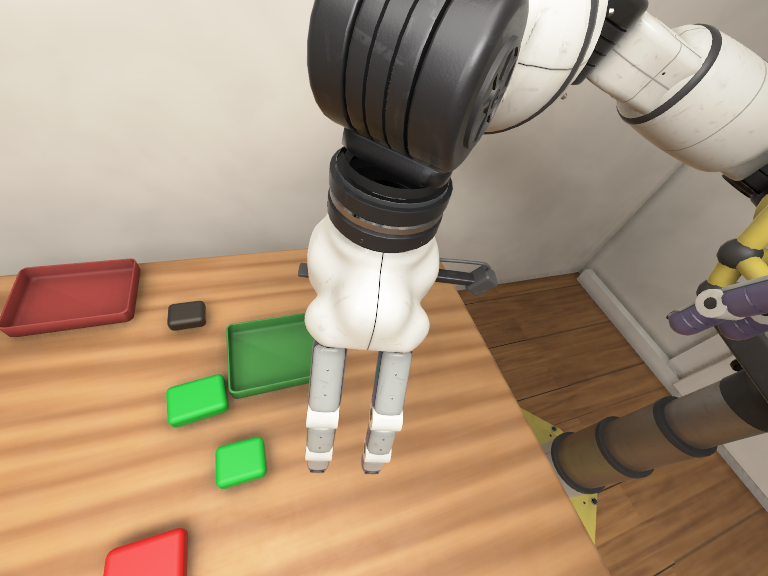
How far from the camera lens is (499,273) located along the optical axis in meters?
1.90

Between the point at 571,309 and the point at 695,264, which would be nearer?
the point at 695,264

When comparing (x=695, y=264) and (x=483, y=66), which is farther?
(x=695, y=264)

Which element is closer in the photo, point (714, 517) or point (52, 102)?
point (52, 102)

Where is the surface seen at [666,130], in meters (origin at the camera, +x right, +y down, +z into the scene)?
(0.465, -0.259, 0.546)

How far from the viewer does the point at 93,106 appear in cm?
74.2

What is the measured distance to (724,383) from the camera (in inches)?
25.37

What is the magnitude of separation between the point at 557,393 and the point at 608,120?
1195 mm

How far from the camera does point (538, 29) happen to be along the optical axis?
20.8 cm

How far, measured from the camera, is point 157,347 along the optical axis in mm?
525

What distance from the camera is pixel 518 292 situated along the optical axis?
1.99m

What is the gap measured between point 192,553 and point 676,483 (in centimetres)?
189.9

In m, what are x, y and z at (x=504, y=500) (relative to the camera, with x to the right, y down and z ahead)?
(0.174, 0.307, 0.479)

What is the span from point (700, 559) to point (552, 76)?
1916 mm

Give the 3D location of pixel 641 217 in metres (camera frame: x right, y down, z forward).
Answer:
(1.400, -0.383, 1.802)

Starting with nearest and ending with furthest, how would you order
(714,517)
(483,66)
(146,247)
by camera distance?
(483,66)
(146,247)
(714,517)

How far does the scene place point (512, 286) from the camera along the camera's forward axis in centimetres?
201.1

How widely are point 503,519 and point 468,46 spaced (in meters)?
0.55

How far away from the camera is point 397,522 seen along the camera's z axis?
0.44 m

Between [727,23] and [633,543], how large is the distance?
6.036 feet

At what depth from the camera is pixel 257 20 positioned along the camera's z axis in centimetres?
71.1

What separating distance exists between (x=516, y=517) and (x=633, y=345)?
1.86 metres

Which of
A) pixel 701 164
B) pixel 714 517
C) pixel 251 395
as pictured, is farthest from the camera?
pixel 714 517
